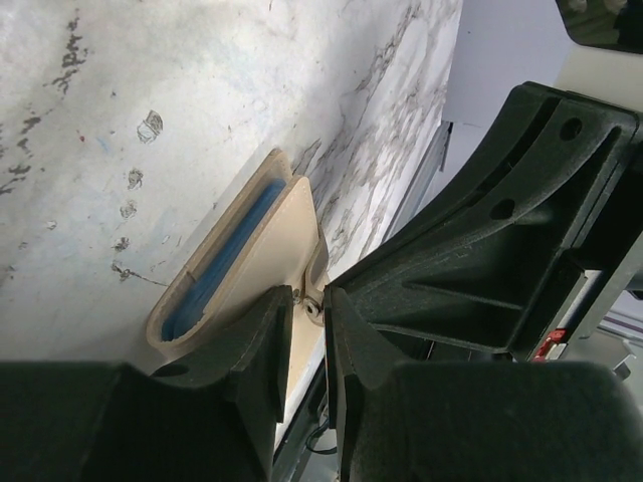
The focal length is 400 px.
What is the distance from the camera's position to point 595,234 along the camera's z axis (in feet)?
0.474

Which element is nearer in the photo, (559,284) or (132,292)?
(132,292)

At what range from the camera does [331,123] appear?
0.186 meters

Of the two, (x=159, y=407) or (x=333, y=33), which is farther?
(x=333, y=33)

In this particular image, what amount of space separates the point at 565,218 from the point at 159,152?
13.3 centimetres

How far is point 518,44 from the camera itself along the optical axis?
41.5cm

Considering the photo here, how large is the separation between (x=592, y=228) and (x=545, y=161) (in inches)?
1.39

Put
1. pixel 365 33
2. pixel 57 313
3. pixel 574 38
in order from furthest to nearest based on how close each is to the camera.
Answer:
1. pixel 365 33
2. pixel 574 38
3. pixel 57 313

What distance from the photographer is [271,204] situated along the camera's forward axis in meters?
0.143

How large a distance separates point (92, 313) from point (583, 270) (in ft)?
0.503

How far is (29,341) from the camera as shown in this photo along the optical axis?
81 millimetres

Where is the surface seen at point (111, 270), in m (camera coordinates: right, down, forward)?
(-0.052, 0.006, 0.095)

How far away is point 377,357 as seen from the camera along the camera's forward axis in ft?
0.262

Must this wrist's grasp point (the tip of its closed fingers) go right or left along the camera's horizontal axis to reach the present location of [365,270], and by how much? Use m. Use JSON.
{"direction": "right", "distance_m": 0.023}

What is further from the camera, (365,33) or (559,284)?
(365,33)

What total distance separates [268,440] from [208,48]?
4.14 inches

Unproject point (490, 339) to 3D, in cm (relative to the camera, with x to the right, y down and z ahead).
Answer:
(7.1, 4.0, 16.7)

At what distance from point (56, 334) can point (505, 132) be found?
0.160 metres

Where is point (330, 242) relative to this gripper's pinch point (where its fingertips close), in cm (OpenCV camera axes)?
(1.0, -2.1, 9.8)

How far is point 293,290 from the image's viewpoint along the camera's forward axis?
0.162 m

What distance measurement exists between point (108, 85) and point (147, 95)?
0.40 inches

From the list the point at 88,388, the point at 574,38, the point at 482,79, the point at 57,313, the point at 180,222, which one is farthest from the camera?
the point at 482,79

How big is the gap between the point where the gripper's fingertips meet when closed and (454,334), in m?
0.067

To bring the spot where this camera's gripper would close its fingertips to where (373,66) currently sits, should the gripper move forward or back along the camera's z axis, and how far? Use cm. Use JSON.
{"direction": "forward", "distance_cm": 6.2}

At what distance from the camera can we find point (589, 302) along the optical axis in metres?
0.147

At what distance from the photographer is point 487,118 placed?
502 millimetres

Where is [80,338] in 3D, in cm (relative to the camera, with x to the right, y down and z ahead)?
(-5.8, 2.2, 9.3)
